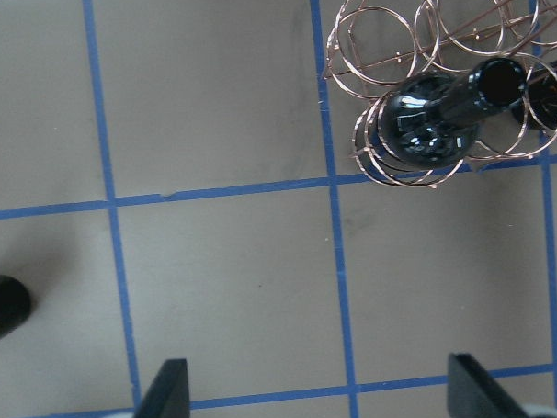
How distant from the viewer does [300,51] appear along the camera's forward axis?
1.499 feet

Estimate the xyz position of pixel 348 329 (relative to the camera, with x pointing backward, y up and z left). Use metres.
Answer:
(-0.479, -0.136, -0.079)

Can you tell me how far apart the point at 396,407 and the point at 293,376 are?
124mm

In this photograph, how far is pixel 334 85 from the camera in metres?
0.460

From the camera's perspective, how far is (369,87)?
0.460 metres

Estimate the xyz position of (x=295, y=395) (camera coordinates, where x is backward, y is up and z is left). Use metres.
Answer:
(-0.486, -0.213, -0.019)

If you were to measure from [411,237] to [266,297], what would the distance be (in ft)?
0.575

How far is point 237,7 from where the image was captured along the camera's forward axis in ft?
1.487

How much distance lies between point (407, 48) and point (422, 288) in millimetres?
265

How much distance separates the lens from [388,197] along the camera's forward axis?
0.468m

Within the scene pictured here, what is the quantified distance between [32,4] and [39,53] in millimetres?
53

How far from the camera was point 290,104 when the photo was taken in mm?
461

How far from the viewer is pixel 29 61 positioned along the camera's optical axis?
18.05 inches

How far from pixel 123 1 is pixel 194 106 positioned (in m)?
0.133

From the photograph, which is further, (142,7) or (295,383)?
(295,383)

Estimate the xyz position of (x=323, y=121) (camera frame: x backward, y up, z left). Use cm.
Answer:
(-46.2, 9.5, -4.9)

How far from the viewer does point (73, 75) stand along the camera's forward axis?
46.0 centimetres

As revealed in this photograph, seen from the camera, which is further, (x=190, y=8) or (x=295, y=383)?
(x=295, y=383)

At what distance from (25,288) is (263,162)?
0.982 ft

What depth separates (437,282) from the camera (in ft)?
1.557
